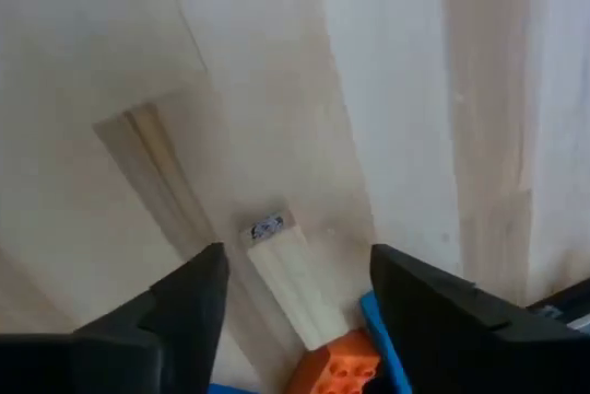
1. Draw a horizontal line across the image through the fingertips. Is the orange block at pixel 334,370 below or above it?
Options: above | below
below
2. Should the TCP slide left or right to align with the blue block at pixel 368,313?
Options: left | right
right
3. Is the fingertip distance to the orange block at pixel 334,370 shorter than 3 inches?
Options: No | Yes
No
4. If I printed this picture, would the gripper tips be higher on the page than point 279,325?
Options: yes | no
yes
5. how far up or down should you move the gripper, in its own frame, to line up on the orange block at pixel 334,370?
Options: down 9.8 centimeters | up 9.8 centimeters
down 9.8 centimeters
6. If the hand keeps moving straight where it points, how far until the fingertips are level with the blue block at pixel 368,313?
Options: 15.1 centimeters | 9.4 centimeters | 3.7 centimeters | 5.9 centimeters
5.9 centimeters
